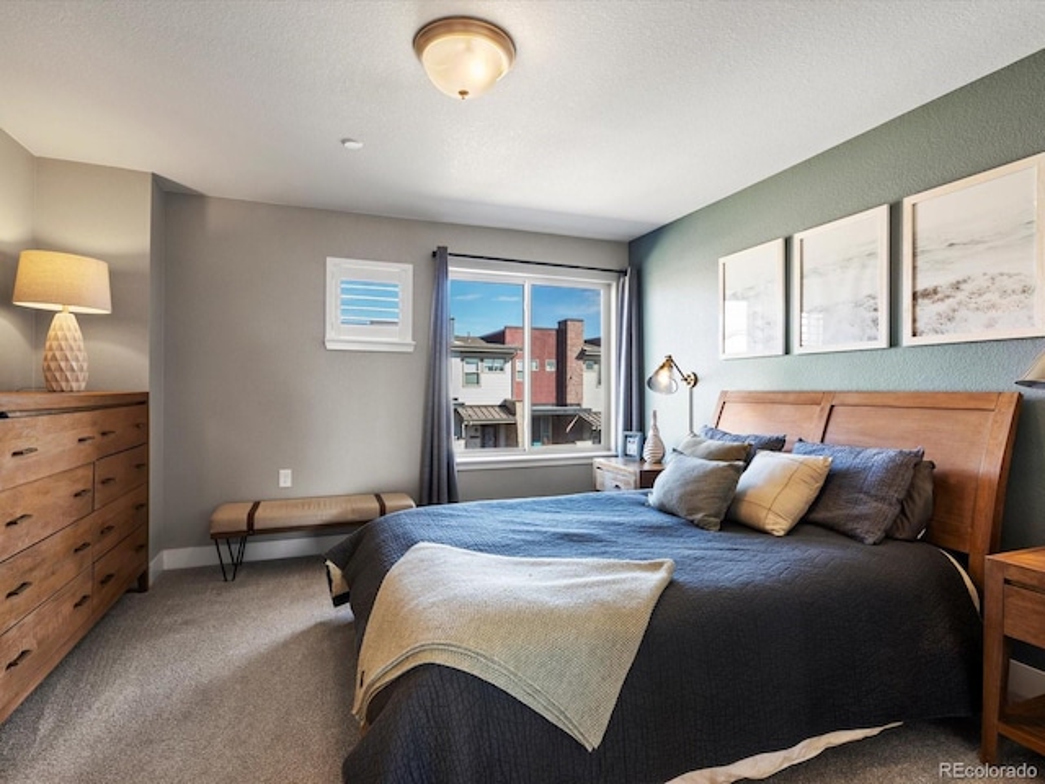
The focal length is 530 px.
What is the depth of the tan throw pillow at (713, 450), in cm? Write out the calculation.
Edge pixels: (679, 445), (750, 455)
Physical size ≈ 37.4 cm
Size in pixels = sqrt((750 - 679)^2 + (455 - 445)^2) = 72 px
Distance from the camera = focal length * physical size / size in pixels = 530 * 37.4 / 72 = 275.3 cm
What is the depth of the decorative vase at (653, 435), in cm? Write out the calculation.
Edge pixels: (657, 411), (644, 461)
Physical size ≈ 37.7 cm
Size in pixels = sqrt((657 - 644)^2 + (461 - 411)^2) = 52 px
Distance from the camera = focal length * physical size / size in pixels = 530 * 37.7 / 52 = 384.2 cm
